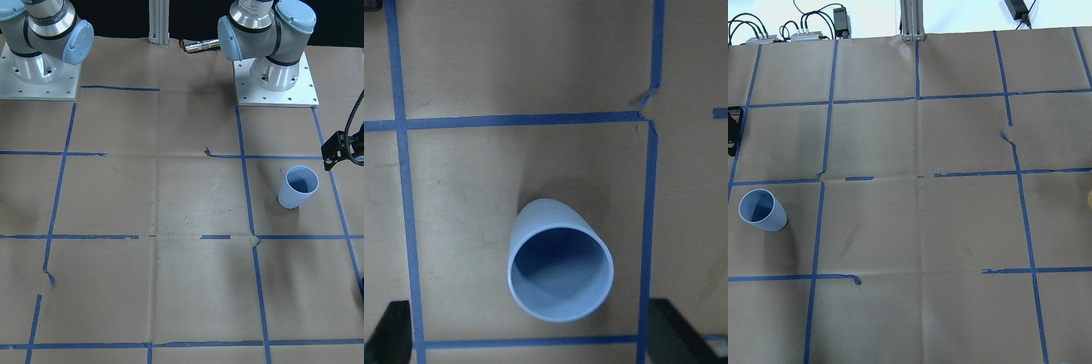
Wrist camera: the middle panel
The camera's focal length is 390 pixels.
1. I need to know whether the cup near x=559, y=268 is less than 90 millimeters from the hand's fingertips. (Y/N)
N
